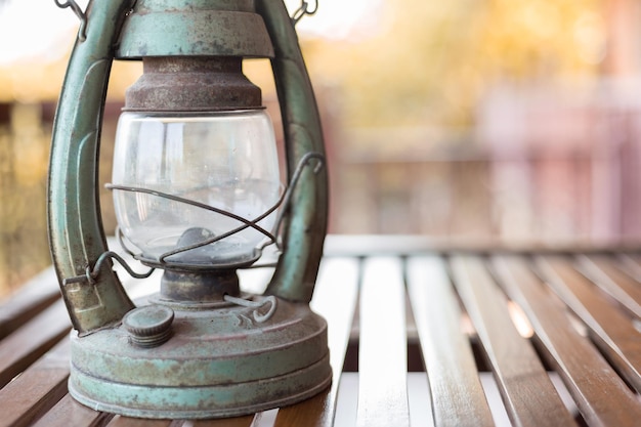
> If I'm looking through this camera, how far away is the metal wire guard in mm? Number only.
701
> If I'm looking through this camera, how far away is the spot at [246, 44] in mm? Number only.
707
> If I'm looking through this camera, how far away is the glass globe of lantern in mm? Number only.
722
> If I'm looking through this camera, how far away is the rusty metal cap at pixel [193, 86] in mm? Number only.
704
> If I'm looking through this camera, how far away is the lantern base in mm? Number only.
686
